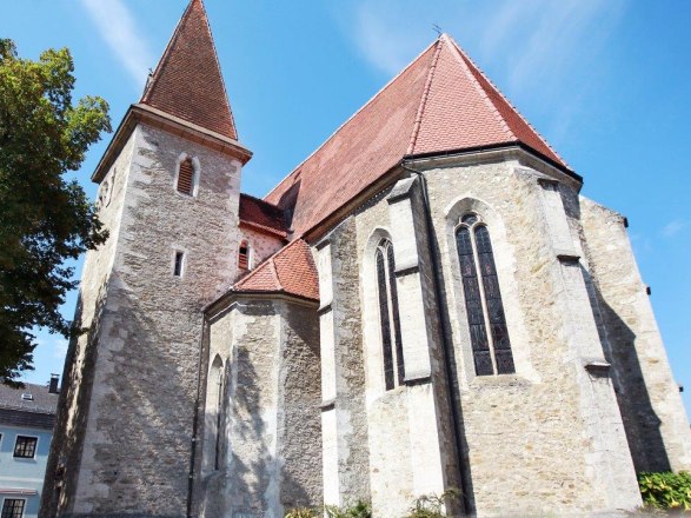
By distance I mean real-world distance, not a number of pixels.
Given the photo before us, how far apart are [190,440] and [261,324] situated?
328 cm

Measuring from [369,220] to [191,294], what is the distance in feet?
16.6

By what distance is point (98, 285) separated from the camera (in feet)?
45.3

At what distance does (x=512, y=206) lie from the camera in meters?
11.2

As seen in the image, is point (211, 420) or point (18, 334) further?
point (211, 420)

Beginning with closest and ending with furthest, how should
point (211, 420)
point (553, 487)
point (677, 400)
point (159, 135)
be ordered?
1. point (553, 487)
2. point (677, 400)
3. point (211, 420)
4. point (159, 135)

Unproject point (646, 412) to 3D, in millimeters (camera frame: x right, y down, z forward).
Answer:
(5539, 2839, 10706)

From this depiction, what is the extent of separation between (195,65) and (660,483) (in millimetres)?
16934

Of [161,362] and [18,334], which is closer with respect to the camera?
[18,334]

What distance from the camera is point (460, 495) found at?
9.11m

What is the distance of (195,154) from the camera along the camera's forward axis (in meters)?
16.2

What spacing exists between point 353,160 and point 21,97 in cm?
883

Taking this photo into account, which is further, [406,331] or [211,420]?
[211,420]

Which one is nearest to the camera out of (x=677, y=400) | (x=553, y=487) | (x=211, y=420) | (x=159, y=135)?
(x=553, y=487)

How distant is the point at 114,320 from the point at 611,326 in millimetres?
10694

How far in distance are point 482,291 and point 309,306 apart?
3883 millimetres

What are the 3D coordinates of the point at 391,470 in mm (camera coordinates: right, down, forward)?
(823, 3848, 10166)

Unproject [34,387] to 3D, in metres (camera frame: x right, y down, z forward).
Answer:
(-16.74, 6.95, 28.52)

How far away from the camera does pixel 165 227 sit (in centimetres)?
1444

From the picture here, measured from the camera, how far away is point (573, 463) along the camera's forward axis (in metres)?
8.92

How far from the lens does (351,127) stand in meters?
19.1

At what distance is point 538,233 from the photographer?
1054cm

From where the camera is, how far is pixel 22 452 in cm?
2359
